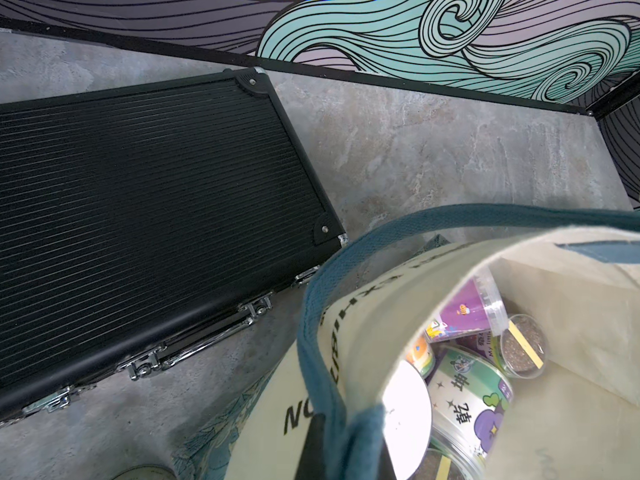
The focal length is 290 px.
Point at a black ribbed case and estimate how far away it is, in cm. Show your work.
Location: (113, 199)
Edges: (105, 90), (146, 376)
Apparent size = sqrt((146 - 105)^2 + (376 - 90)^2) = 289 px
Real size: about 22.4 cm
Depth = focal length * real size / apparent size = 290 * 22.4 / 289 = 22.5 cm
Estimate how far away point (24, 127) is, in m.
0.216
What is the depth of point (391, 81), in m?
0.467
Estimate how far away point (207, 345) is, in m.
0.258
